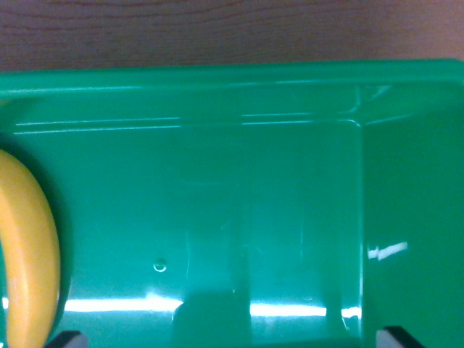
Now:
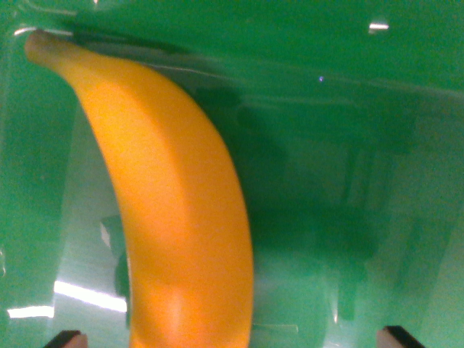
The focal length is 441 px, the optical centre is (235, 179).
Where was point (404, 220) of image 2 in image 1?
[122, 185]
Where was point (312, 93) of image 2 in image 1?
[65, 140]
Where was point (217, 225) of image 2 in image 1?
[26, 205]
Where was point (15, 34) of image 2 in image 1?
out of view
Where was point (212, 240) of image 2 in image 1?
[24, 211]
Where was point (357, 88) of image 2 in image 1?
[83, 134]
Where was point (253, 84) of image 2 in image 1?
[38, 142]
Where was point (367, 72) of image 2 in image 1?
[85, 127]
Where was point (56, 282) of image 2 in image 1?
out of view
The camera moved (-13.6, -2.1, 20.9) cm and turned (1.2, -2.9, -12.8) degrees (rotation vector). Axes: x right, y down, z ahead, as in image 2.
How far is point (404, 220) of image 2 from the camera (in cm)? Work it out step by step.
In image 1: (122, 185)
Lens distortion: small
Without the rotation = (122, 185) rotated by (-1.2, 2.9, 12.8) degrees = (146, 172)
Shift in x = 146 - 404 = -258 px
Pixels from centre = 146 - 235 = -89 px
Depth = (focal length * move right - pixels from centre * move ahead) / shift = (441 * (-13.6) - (-89) * 20.9) / (-258) = (-5997.6 - (-1860.1)) / (-258) = -4137.5 / (-258) = 16.0 cm
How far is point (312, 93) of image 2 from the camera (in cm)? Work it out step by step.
In image 1: (65, 140)
Lens distortion: small
Without the rotation = (65, 140) rotated by (-1.2, 2.9, 12.8) degrees = (102, 116)
Shift in x = 102 - 312 = -210 px
Pixels from centre = 102 - 235 = -133 px
Depth = (focal length * move right - pixels from centre * move ahead) / shift = (441 * (-13.6) - (-133) * 20.9) / (-210) = (-5997.6 - (-2779.7)) / (-210) = -3217.9 / (-210) = 15.3 cm
